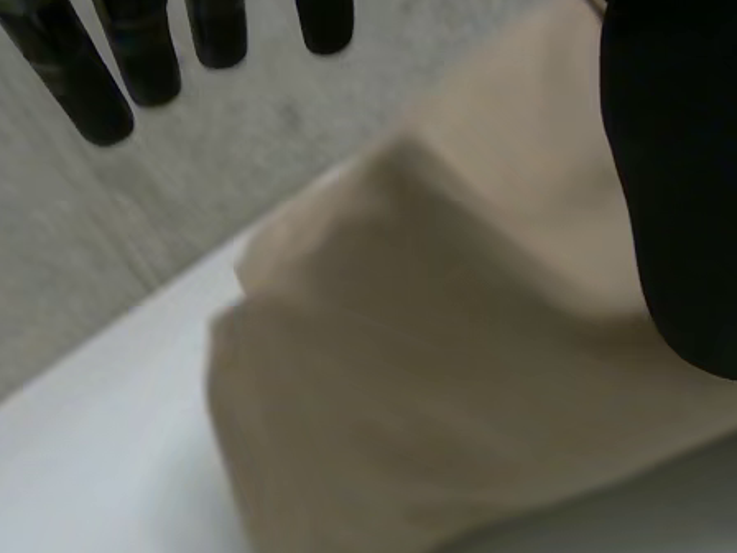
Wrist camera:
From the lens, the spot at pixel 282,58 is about 661 mm away.
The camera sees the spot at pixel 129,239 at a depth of 585 mm.
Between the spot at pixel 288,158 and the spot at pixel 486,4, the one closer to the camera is the spot at pixel 288,158.
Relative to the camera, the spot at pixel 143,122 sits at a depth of 586 mm.
